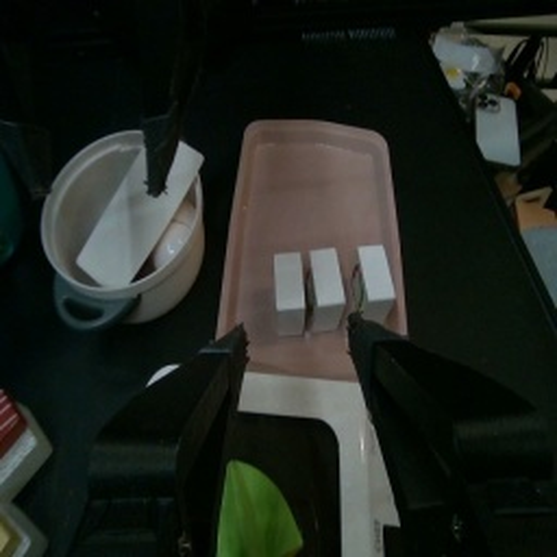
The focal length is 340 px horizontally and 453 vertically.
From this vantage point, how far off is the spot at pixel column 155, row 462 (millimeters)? The spot at pixel column 155, row 462 sits about 70mm away.
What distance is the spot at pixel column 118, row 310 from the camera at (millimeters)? Looks like 241mm.
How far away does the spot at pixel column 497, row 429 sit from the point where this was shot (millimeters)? The camera is 71mm from the spot at pixel column 497, row 429.
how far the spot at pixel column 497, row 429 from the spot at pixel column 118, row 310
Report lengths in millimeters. Straight line: 233mm.
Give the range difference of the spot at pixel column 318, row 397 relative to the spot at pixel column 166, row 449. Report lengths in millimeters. by 167mm
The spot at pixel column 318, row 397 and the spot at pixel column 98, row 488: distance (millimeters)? About 183mm.
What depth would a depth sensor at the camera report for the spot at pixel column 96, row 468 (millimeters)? Around 70mm.
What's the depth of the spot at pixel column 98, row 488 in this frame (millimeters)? 70mm.
